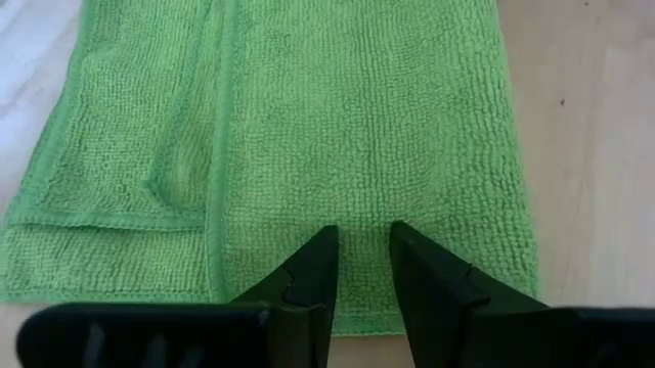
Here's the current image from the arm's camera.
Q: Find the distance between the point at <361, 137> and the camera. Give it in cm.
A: 12.5 cm
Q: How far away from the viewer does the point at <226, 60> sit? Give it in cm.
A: 14.1 cm
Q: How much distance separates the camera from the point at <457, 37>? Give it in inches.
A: 4.9 in
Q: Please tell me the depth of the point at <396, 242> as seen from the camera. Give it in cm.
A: 9.7 cm
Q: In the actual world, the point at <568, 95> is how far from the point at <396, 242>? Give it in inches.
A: 3.5 in
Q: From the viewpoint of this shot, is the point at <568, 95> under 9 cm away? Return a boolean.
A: false
